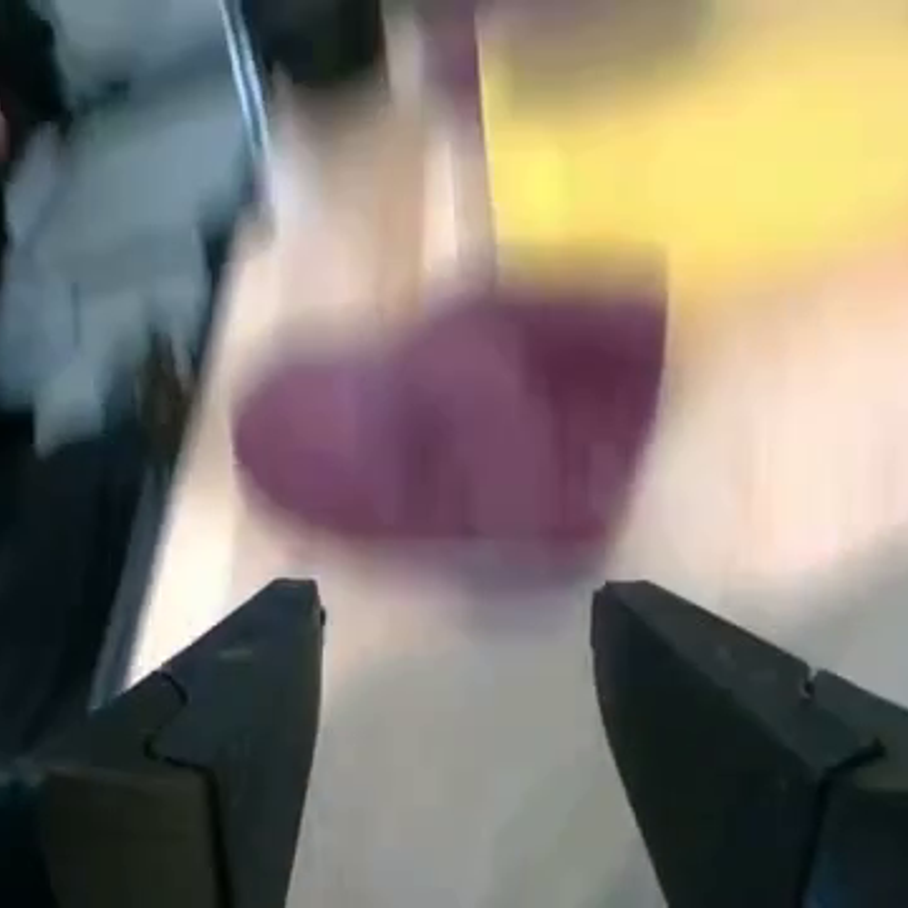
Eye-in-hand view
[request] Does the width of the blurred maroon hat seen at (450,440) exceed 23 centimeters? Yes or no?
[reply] No.
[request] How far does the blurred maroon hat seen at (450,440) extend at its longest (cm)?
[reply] 19.8 centimeters.
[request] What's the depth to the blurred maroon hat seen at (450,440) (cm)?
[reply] 31.7 centimeters.
